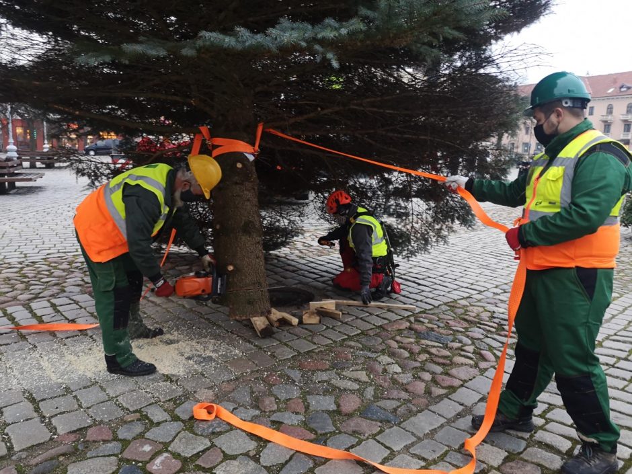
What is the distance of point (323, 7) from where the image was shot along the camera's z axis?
3.70 m

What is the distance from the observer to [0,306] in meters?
4.99

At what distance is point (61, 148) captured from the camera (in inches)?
218

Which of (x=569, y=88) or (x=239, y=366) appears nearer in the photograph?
(x=569, y=88)

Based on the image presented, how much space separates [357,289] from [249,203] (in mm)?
2036

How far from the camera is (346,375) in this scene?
148 inches

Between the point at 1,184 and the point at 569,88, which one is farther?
the point at 1,184

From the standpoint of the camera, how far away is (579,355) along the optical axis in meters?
2.63

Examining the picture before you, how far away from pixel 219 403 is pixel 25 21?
3.65 meters

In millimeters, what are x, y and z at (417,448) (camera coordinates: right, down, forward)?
(633, 1322, 2893)

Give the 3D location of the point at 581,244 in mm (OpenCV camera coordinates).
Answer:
(1495, 42, 2598)

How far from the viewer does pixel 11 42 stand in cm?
423

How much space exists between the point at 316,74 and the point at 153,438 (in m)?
3.46

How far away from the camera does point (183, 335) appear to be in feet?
14.4

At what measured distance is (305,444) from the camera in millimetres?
2826

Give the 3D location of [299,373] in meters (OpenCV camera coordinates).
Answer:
(-0.13, 1.11, 3.74)

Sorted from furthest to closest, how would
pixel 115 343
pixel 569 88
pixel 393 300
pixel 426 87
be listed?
pixel 393 300
pixel 426 87
pixel 115 343
pixel 569 88

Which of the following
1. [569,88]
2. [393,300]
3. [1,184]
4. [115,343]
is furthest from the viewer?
[1,184]

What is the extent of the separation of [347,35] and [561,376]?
7.88ft

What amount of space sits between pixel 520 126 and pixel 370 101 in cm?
169

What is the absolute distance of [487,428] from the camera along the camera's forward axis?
297 cm

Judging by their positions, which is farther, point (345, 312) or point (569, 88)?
point (345, 312)

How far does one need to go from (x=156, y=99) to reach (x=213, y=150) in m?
1.25
